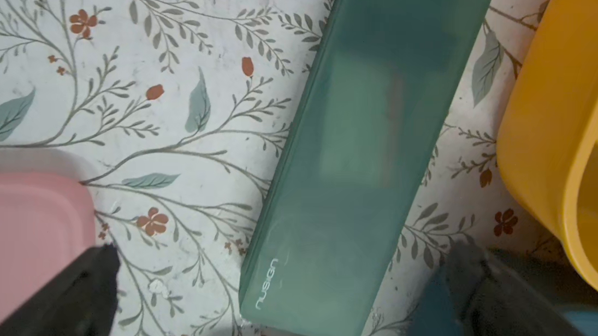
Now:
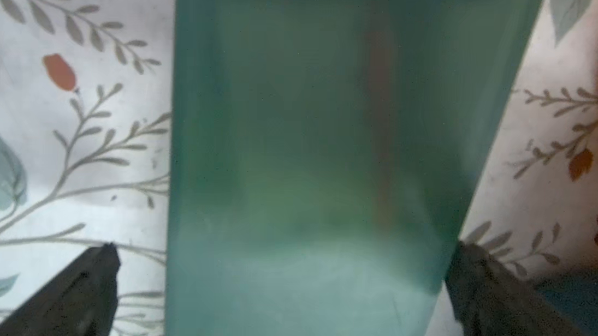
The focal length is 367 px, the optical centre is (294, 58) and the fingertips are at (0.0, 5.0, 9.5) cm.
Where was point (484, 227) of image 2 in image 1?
[433, 206]
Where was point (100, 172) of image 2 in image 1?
[245, 122]
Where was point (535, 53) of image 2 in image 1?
[464, 109]
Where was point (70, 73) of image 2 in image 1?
[251, 68]
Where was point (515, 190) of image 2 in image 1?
[451, 185]
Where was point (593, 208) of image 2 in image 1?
[492, 208]
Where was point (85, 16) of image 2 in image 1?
[268, 43]
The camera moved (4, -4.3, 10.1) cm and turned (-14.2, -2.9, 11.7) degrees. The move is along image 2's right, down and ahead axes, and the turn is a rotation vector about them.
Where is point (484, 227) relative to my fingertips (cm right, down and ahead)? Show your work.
Match in image 1: (433, 206)
Lens distortion: small
Corrected for the turn = (433, 206) rotated by (14.2, 2.9, -11.7) degrees = (463, 79)
Shift in y = 79 - 227 = -148 px
Pixels from centre = 79 - 58 = 21 px
Depth = (focal length * move down - pixels from centre * move ahead) / shift = (367 * (-4.3) - 21 * 10.1) / (-148) = (-1578.1 - 212.1) / (-148) = -1790.2 / (-148) = 12.1 cm
Right of the camera: about 6.3 cm
Down from the camera: about 5.3 cm
Offset = (right, down, depth) - fingertips = (6.3, 5.3, 12.1) - (0.0, 5.0, 9.5) = (6.3, 0.3, 2.6) cm
Would closing now pinch that exact spot? no
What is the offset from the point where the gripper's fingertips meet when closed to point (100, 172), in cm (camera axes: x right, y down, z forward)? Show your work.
Match in image 1: (245, 122)
Lens distortion: small
Corrected for the turn = (245, 122) rotated by (14.2, 2.9, -11.7) degrees = (269, 37)
Shift in x = 269 - 100 = 169 px
Pixels from centre = 269 - 294 = -25 px
Depth = (focal length * move right - pixels from centre * move ahead) / shift = (367 * 4 - (-25) * 10.1) / 169 = (1468 - (-252.5)) / 169 = 1720.5 / 169 = 10.2 cm
Right of the camera: about -5.4 cm
Down from the camera: about 3.0 cm
Offset = (right, down, depth) - fingertips = (-5.4, 3.0, 10.2) - (0.0, 5.0, 9.5) = (-5.4, -2.0, 0.7) cm
Would closing now pinch that exact spot? no
